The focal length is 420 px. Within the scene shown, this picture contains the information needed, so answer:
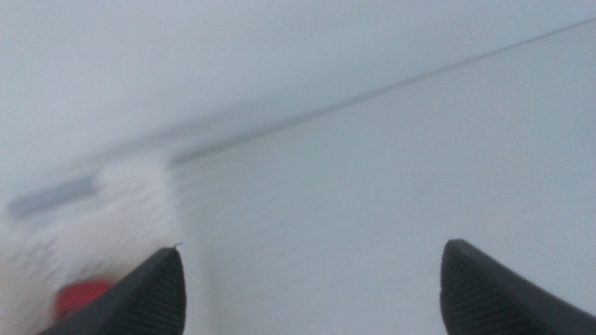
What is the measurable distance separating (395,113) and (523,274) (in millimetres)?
222

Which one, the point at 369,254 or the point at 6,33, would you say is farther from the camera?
the point at 369,254

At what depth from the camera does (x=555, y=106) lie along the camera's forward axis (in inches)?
19.17

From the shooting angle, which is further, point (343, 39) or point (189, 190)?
point (189, 190)

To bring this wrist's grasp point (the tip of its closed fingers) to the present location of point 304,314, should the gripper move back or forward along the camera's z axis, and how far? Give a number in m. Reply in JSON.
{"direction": "forward", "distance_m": 0.287}

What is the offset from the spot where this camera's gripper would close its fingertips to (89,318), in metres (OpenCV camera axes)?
(-0.044, -0.001, -0.039)

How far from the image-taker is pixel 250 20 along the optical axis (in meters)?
0.386

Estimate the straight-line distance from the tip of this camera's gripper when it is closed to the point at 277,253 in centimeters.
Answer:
32.8

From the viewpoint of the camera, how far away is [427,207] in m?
0.445

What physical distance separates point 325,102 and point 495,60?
8.64 inches

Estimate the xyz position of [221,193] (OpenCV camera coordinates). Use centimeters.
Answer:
(-9.4, 2.7, 48.6)

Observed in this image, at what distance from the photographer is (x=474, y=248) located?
111mm

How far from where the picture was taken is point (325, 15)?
40.8 cm

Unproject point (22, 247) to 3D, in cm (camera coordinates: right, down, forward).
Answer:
(-28.4, 7.8, 42.8)

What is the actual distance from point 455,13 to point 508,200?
20.9 centimetres

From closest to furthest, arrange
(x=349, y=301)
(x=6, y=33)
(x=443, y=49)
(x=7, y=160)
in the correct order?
(x=6, y=33), (x=349, y=301), (x=7, y=160), (x=443, y=49)

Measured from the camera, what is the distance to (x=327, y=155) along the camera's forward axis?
0.494m

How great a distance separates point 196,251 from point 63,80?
0.208m

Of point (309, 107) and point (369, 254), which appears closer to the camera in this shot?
point (369, 254)

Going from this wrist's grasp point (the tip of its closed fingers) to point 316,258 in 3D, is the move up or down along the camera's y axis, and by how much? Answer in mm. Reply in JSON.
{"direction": "down", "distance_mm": 62}

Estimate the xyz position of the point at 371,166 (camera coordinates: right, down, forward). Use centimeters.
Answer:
(7.8, -0.5, 47.9)

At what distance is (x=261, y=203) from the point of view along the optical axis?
1.552ft

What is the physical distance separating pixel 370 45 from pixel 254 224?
0.234 meters

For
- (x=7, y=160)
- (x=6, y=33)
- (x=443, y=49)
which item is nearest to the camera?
(x=6, y=33)

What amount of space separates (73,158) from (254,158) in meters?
0.200

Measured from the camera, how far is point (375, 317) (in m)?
0.396

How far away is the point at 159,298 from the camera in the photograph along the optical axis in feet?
0.324
